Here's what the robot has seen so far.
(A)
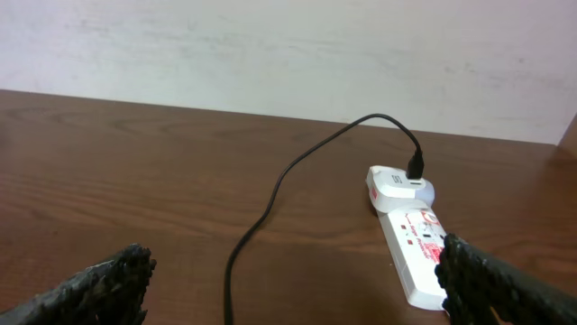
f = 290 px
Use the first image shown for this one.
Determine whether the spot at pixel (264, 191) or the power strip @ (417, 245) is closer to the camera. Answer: power strip @ (417, 245)
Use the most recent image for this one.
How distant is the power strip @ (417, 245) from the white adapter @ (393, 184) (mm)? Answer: 70
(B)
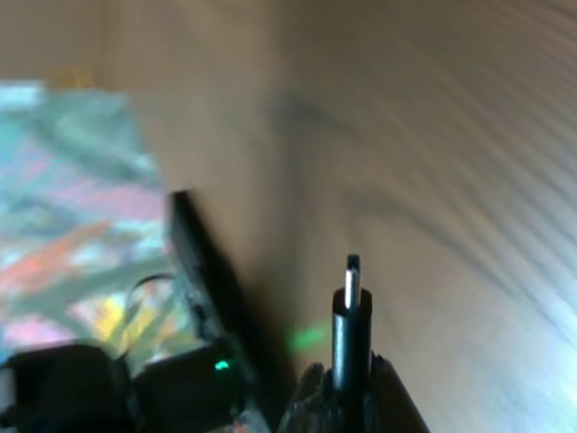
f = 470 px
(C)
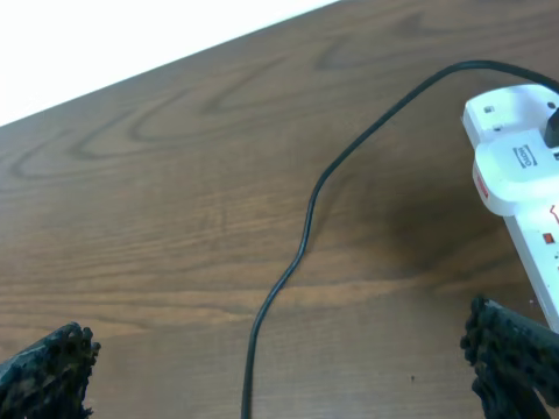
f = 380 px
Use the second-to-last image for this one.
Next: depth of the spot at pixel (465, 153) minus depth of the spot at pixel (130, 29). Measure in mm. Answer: -456
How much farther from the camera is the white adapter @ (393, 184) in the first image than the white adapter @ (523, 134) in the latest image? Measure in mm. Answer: 88
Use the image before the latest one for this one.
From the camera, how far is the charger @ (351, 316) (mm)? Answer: 80
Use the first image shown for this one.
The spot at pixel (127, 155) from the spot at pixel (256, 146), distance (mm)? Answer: 200
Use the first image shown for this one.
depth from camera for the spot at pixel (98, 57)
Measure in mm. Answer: 568
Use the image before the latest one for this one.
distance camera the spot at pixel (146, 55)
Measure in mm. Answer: 565
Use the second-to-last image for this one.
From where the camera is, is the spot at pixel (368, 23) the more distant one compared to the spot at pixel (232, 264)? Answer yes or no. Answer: No
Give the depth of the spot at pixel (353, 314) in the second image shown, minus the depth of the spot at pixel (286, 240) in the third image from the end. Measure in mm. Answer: -243
